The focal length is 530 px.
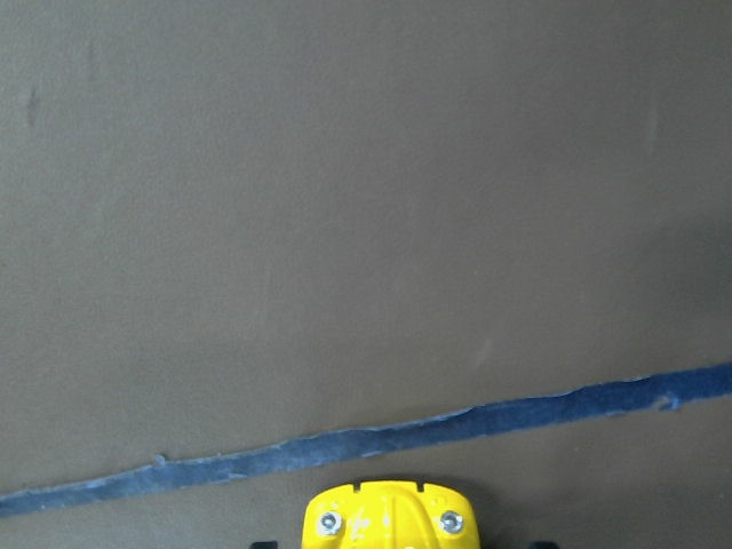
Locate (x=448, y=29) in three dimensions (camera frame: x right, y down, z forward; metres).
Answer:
(0.020, -0.059, 0.127)

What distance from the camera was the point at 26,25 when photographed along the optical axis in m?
0.13

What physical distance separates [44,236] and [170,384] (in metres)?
0.05

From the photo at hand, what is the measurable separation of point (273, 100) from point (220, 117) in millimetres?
14

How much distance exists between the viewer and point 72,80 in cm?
13.2

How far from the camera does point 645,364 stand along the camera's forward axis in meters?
0.14

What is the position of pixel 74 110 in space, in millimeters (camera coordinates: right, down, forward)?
(-73, -42, 133)

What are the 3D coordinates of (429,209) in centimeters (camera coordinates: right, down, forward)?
(1.6, -1.7, 13.6)

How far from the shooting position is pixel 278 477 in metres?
0.15

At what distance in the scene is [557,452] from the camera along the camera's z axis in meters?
0.15

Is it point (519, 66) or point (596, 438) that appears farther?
point (596, 438)

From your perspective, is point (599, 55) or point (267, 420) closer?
point (599, 55)

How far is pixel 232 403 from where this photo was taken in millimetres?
150

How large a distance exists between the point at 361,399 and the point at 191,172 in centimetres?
7.6

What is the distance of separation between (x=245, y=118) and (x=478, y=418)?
10.1cm

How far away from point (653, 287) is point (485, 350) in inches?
1.83

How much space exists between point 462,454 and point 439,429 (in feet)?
0.03

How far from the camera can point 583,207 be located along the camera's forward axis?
13.5cm

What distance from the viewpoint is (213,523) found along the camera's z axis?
0.520 ft

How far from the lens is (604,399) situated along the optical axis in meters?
0.15

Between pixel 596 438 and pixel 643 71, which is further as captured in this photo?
pixel 596 438
